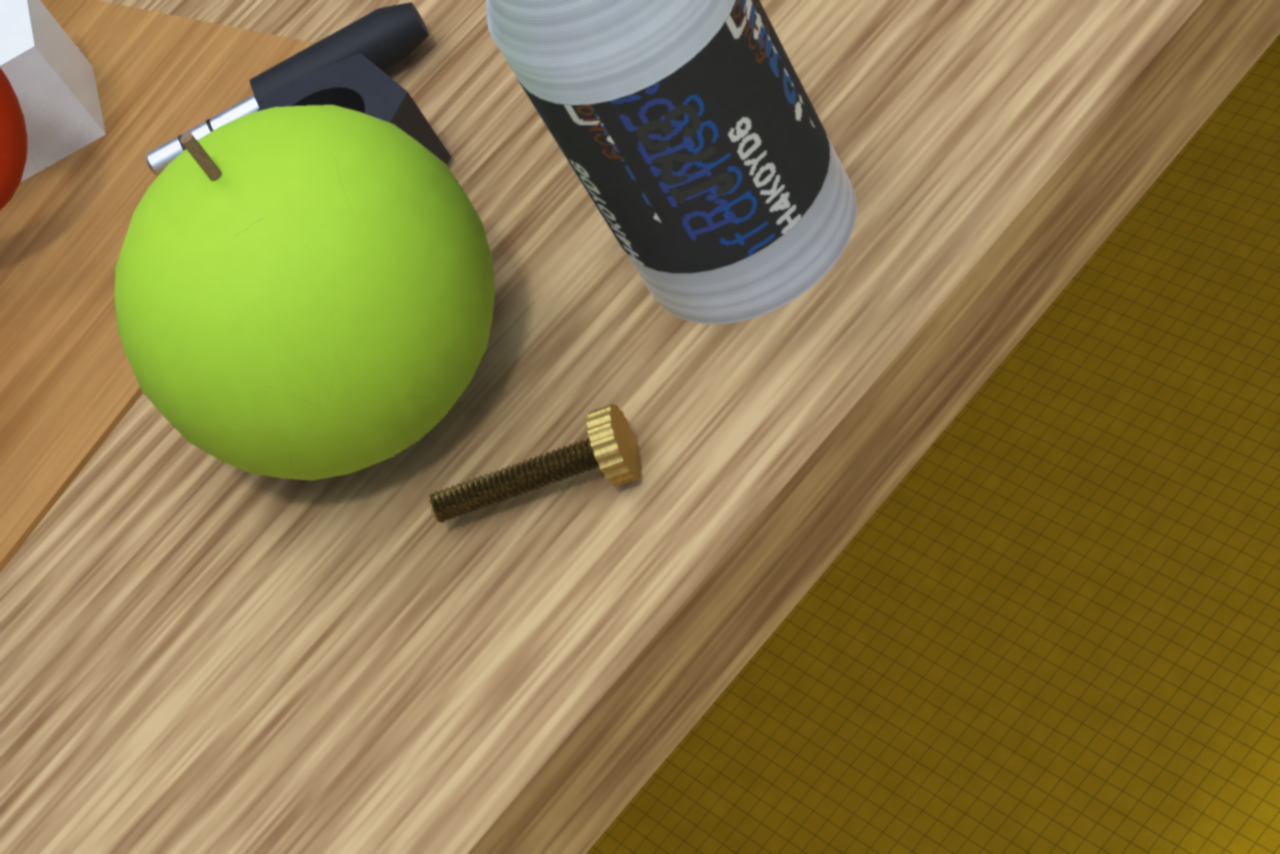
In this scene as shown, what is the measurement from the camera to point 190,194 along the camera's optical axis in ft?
1.423

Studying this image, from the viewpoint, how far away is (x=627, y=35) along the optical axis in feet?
1.315

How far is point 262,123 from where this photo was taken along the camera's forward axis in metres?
0.441

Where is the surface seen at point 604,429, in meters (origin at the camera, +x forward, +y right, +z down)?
(0.429, -0.006, 0.000)

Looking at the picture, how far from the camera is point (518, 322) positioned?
1.566ft

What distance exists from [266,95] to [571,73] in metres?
0.151

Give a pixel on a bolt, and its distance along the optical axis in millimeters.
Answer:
[559, 465], 436 millimeters

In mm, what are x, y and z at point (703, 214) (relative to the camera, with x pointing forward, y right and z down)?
(430, 11, -38)

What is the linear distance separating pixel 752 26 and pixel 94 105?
0.222m

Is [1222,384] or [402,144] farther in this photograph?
[1222,384]

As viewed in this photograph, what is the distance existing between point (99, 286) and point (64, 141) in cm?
5.3

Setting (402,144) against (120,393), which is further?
(120,393)

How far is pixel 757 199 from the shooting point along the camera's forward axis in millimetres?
432

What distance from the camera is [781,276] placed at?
44.5cm

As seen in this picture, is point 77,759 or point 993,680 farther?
point 993,680

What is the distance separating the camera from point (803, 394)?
434mm

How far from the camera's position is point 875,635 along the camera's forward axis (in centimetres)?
133.7

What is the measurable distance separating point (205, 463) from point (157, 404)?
4.7 centimetres
